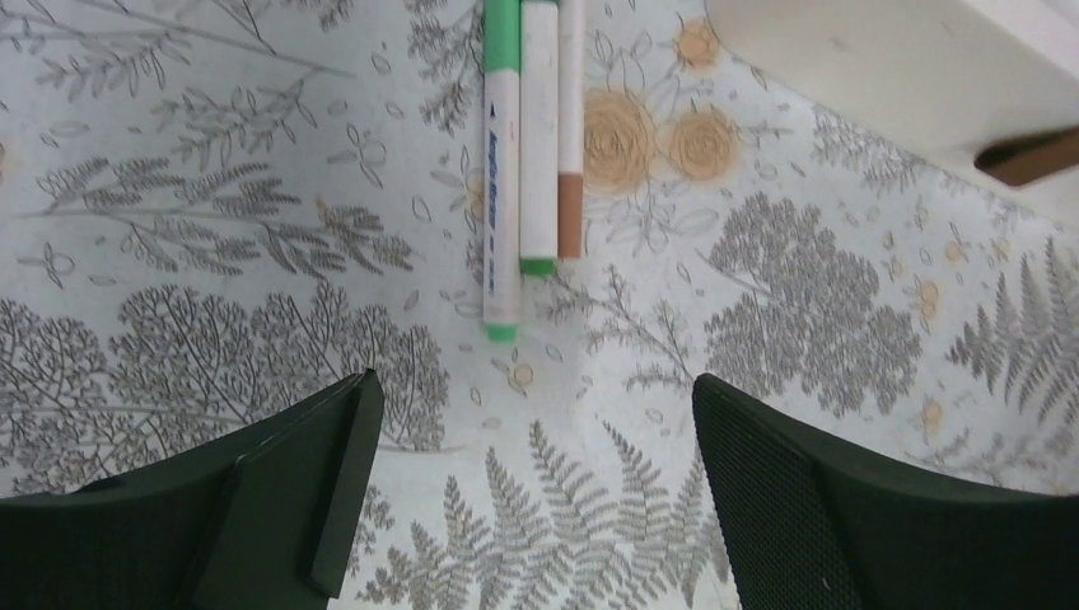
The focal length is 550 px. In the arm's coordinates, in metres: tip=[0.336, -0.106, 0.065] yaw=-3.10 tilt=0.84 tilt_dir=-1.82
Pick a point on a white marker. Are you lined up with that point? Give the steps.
White marker: at (533, 253)
Where the gripper would land, going straight down: (491, 350)
Error right in the picture ≈ 0.012 m
Error up in the picture ≈ 0.035 m
Picture right, in the arm's axes = (cos(yaw), sin(yaw)) = (cos(-3.10), sin(-3.10)) = (-0.999, -0.042)
Picture up, in the arm's axes = (-sin(yaw), cos(yaw)) = (0.042, -0.999)
Move = error right × picture right + error up × picture up = 0.012 × (-0.999, -0.042) + 0.035 × (0.042, -0.999) = (-0.011, -0.035) m
New position = tip + move = (0.336, -0.106) + (-0.011, -0.035) = (0.325, -0.141) m
Distance to move = √((-0.011)² + (-0.035)²) = 0.037 m
Lined up (within 0.02 m)? 0.037 ≥ 0.02, so no
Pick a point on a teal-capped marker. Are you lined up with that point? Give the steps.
Teal-capped marker: at (500, 51)
Where the gripper would land, going straight down: (491, 350)
Error right in the picture ≈ 0.001 m
Error up in the picture ≈ 0.102 m
Picture right, in the arm's axes = (cos(yaw), sin(yaw)) = (cos(-3.10), sin(-3.10)) = (-0.999, -0.042)
Picture up, in the arm's axes = (-sin(yaw), cos(yaw)) = (0.042, -0.999)
Move = error right × picture right + error up × picture up = 0.001 × (-0.999, -0.042) + 0.102 × (0.042, -0.999) = (0.003, -0.102) m
New position = tip + move = (0.336, -0.106) + (0.003, -0.102) = (0.339, -0.208) m
Distance to move = √(0.003² + (-0.102)²) = 0.102 m
Lined up (within 0.02 m)? 0.102 ≥ 0.02, so no
